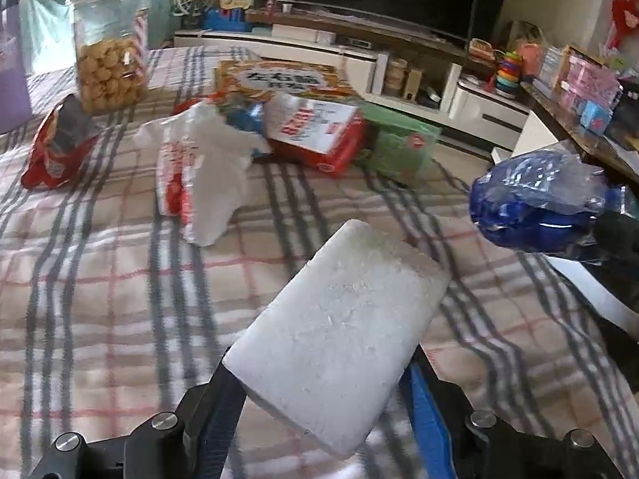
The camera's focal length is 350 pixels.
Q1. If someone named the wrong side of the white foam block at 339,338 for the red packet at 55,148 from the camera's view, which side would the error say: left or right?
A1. right

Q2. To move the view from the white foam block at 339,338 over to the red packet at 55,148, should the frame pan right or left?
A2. left

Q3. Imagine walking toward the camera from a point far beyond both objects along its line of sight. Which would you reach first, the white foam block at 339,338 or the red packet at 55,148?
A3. the red packet

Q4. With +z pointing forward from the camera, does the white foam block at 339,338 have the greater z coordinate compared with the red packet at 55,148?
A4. no

